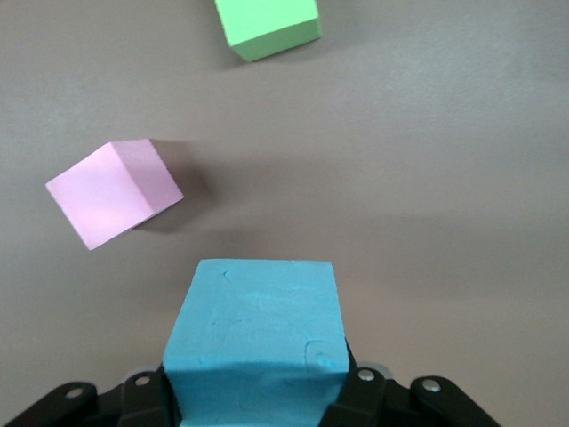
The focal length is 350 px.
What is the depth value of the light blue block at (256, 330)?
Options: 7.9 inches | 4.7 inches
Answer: 4.7 inches
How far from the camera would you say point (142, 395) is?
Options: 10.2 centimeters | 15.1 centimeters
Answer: 10.2 centimeters
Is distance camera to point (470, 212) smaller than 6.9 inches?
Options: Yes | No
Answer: No
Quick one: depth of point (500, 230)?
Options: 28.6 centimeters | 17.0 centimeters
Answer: 28.6 centimeters
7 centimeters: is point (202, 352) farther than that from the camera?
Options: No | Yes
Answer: Yes
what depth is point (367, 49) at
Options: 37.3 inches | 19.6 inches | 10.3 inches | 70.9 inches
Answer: 10.3 inches
